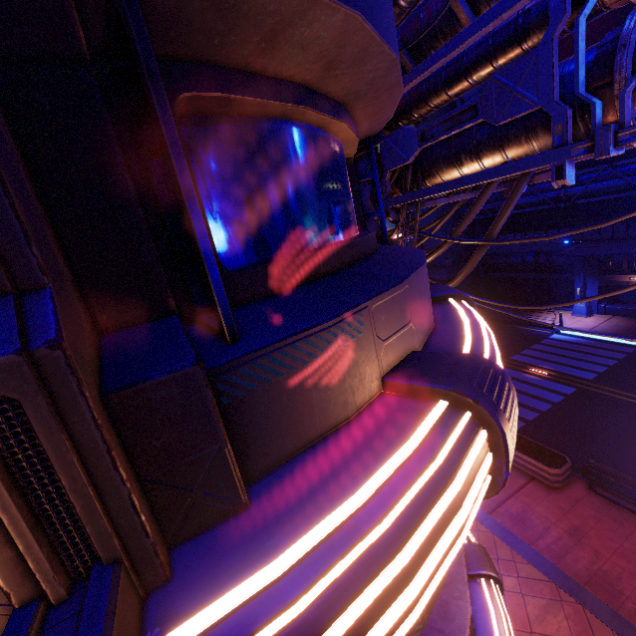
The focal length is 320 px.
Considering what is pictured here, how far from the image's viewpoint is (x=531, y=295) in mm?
29012

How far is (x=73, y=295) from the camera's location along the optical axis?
1359 millimetres

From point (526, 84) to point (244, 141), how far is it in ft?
15.5

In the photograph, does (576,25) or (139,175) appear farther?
(576,25)

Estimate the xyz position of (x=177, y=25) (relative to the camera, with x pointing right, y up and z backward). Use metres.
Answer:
(-0.68, 1.43, -1.56)

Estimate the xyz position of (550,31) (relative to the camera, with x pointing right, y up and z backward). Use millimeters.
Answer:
(3059, 3766, -4190)

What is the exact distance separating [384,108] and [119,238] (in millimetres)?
3260

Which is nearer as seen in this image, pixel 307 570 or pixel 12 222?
pixel 12 222

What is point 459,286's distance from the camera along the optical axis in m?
31.9

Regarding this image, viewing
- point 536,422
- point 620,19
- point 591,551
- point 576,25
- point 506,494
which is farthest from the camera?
point 620,19

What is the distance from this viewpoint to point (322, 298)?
2115 mm

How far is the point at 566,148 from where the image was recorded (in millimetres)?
4390

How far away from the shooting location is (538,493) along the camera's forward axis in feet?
37.5

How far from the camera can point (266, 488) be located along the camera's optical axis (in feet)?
5.20

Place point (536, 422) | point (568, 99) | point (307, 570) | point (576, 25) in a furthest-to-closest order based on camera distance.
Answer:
1. point (536, 422)
2. point (568, 99)
3. point (576, 25)
4. point (307, 570)

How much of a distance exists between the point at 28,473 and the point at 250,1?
87.5 inches

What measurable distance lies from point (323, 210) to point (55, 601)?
9.18 feet

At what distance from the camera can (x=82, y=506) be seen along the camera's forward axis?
105 centimetres

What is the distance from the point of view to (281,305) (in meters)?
2.03

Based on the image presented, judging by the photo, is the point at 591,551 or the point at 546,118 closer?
the point at 546,118

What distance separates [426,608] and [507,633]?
3.00m

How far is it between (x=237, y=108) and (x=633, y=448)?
17.9 m

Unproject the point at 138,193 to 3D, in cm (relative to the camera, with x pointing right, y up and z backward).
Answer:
(-96, 66, -170)
